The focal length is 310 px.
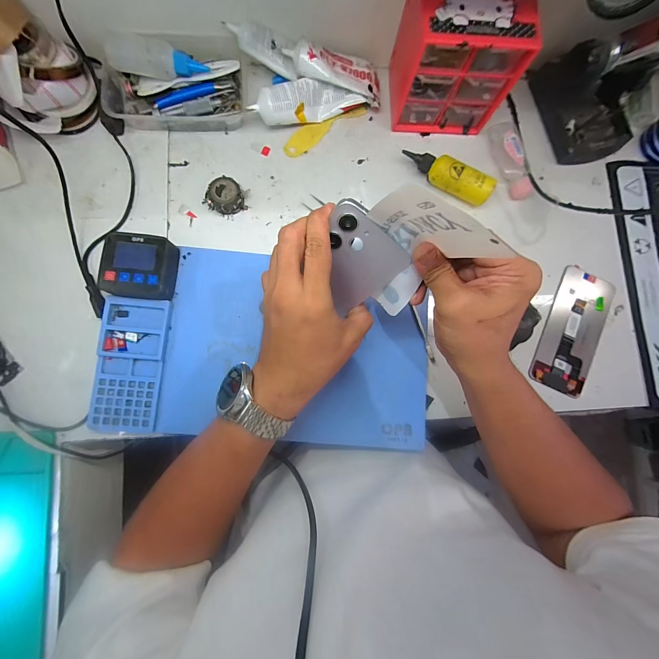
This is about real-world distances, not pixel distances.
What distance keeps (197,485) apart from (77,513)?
0.23 m

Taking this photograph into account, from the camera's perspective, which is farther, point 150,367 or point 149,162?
point 149,162

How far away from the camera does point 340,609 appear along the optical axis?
0.19m

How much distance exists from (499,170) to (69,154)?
0.56 meters

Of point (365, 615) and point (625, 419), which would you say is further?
point (625, 419)

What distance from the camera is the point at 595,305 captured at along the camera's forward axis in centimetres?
39.6

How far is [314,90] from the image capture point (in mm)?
388

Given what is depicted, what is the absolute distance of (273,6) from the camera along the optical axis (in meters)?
0.41

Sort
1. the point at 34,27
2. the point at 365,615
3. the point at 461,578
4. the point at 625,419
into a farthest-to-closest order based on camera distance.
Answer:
the point at 625,419
the point at 34,27
the point at 461,578
the point at 365,615

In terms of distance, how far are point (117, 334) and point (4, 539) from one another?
0.25 m

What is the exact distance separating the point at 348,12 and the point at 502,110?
24.7cm

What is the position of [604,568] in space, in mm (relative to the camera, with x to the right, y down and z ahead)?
(219, 191, 243)

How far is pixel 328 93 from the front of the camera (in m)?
0.40

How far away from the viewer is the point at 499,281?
0.733 ft

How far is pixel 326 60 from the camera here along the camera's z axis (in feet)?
1.24

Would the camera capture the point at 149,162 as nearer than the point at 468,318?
No

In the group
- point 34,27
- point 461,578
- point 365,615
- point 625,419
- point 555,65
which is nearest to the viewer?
point 365,615

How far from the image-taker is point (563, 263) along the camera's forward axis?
0.40 m

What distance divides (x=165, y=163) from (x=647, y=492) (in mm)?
1776

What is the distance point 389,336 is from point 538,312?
200 millimetres

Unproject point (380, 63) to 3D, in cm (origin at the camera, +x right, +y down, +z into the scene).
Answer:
(7.1, -37.4, 42.9)

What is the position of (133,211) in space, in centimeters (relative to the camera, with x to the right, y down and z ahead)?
(-24.4, -14.6, 37.9)

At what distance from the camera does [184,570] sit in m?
0.26
